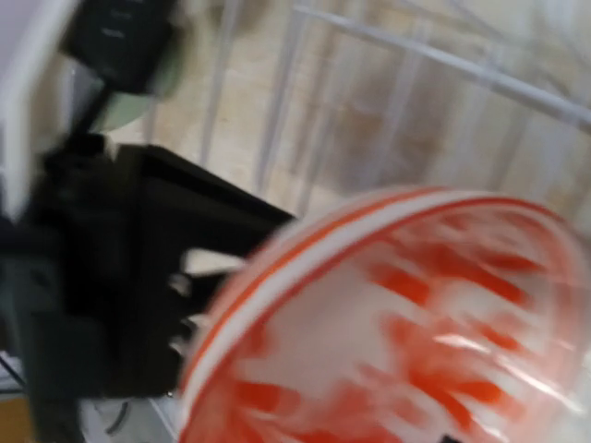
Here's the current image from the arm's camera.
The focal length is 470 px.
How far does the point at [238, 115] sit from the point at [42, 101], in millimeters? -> Around 176 millimeters, point to point.
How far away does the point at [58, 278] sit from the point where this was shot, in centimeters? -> 9.8 centimeters from the camera.
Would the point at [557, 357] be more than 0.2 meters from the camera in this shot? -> no
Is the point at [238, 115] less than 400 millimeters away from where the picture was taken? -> yes
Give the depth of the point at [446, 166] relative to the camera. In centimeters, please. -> About 18.1 centimeters from the camera.
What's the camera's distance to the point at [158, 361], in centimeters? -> 13.3 centimeters.
